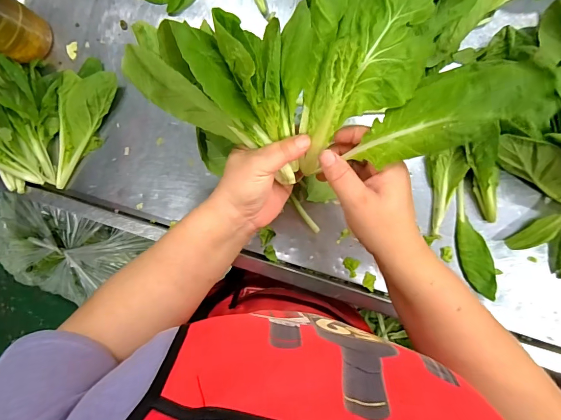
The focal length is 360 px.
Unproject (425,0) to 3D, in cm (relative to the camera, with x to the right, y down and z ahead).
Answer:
(11.1, -16.5, 29.4)

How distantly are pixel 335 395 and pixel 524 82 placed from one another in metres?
0.249

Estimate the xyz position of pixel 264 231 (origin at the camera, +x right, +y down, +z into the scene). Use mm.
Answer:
(-25, 29, 503)

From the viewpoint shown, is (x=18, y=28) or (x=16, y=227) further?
(x=16, y=227)

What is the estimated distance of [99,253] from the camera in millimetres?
1066

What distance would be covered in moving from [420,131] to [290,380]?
207mm

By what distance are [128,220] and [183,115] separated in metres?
0.238

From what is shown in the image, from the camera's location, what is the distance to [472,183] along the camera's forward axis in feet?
1.625

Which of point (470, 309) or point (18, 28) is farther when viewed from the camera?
point (18, 28)

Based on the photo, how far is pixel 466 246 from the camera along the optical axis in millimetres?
502

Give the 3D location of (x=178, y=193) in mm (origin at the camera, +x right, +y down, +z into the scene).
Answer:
(-152, -25, 512)

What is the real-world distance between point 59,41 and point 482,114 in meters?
0.556

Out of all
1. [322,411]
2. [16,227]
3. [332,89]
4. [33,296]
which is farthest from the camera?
[33,296]

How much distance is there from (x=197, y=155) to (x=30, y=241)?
0.887 m

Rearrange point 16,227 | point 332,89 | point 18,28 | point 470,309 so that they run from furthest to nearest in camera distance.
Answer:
point 16,227 > point 18,28 > point 470,309 > point 332,89

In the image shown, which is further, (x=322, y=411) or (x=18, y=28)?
(x=18, y=28)

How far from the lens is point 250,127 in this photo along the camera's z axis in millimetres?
340

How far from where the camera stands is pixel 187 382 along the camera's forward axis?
0.206 m

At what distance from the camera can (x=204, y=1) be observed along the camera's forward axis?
492 mm

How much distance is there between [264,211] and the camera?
14.34 inches

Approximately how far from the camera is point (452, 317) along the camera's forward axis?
0.326 m

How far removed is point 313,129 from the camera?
33.0 cm

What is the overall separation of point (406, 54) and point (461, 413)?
0.256 m
